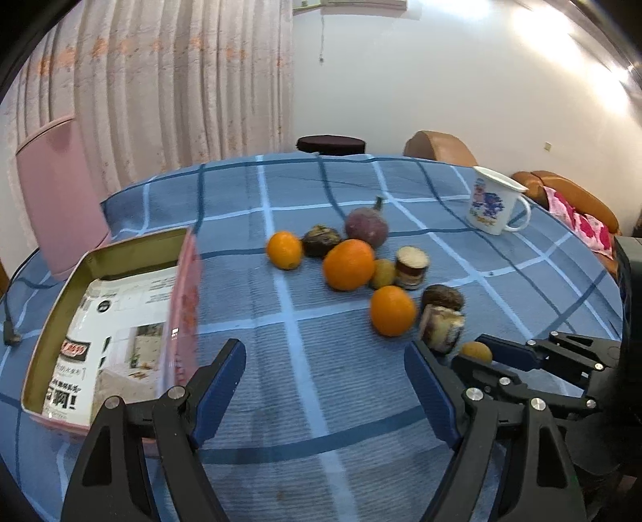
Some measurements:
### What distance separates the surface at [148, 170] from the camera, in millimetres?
The depth is 896 mm.

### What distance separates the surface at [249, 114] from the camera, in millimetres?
The depth is 1563 mm.

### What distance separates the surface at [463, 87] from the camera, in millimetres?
The depth is 1627 mm.

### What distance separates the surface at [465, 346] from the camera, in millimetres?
The depth is 154 mm.

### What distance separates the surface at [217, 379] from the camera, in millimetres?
The depth is 81 mm.

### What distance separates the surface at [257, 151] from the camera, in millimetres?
The depth is 1822 mm.

